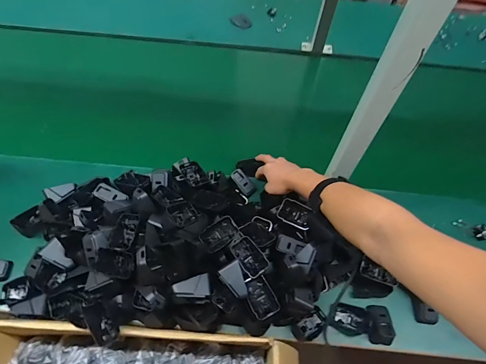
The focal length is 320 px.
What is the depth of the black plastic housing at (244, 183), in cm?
78.3
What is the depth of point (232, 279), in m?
0.561
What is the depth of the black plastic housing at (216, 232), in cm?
62.5
